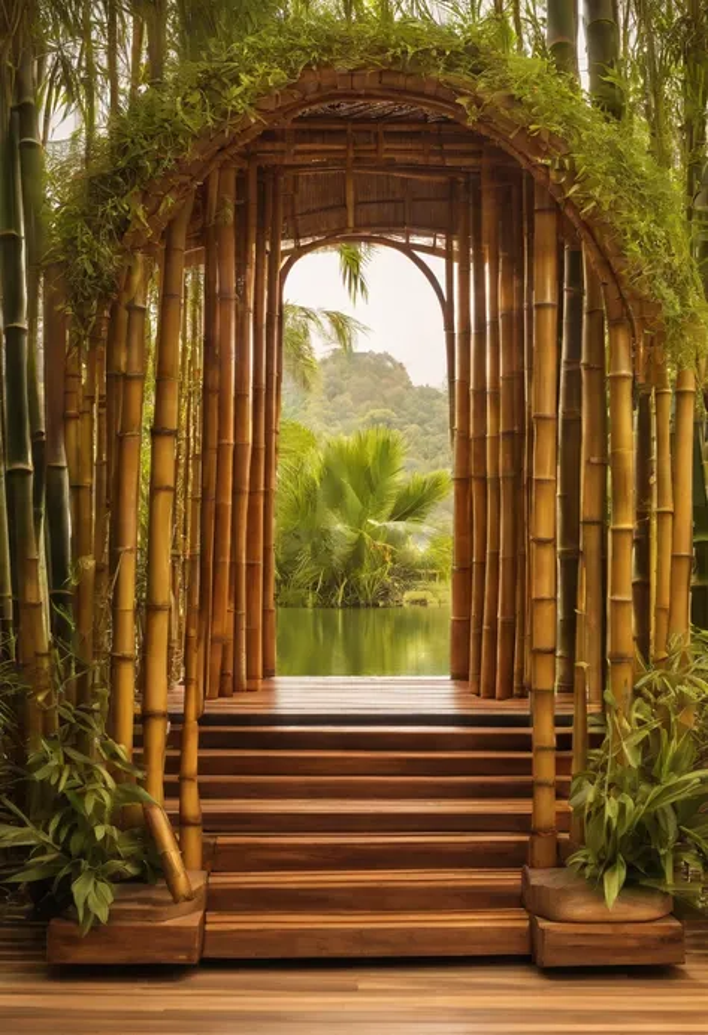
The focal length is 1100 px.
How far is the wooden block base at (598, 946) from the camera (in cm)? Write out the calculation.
Opposite edges: (530, 943), (685, 942)
True size: about 36.9 cm
Size in pixels = sqrt((685 - 530)^2 + (943 - 942)^2) = 155 px
Distance from the camera = focal length * true size / size in pixels = 1100 * 36.9 / 155 = 261.9 cm
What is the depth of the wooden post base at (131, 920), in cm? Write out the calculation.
Opposite edges: (49, 922), (204, 921)
True size: about 37.0 cm
Size in pixels = sqrt((204 - 49)^2 + (922 - 921)^2) = 155 px
Distance from the camera = focal length * true size / size in pixels = 1100 * 37.0 / 155 = 262.6 cm
